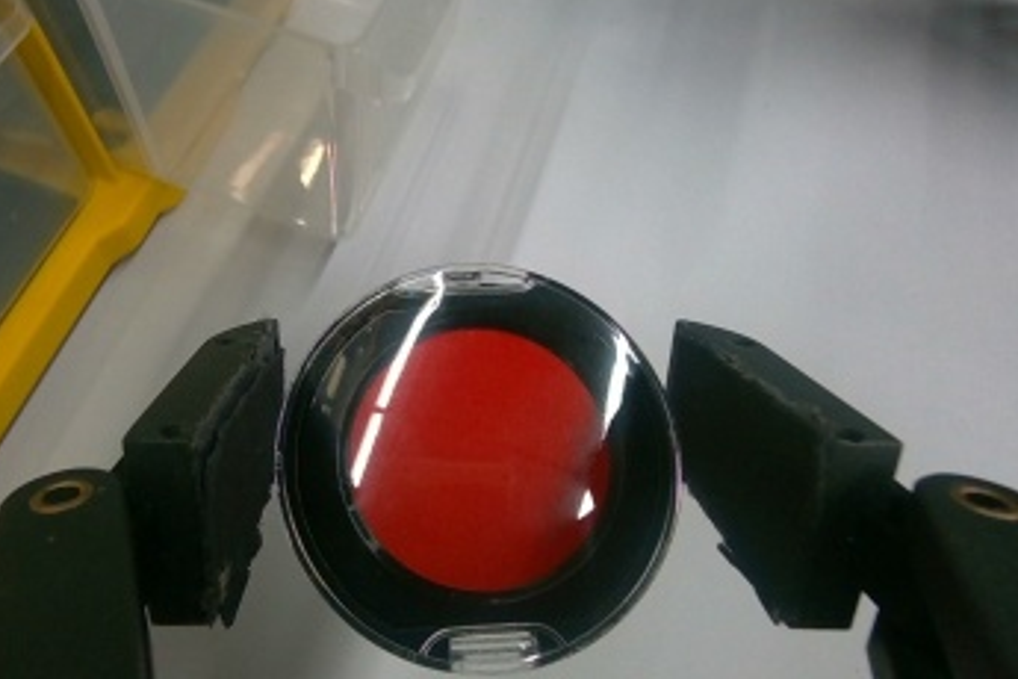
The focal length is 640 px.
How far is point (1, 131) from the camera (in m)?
0.167
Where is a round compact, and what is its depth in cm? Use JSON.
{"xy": [482, 459], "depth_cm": 8.2}
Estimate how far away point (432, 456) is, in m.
0.082
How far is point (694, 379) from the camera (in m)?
0.090
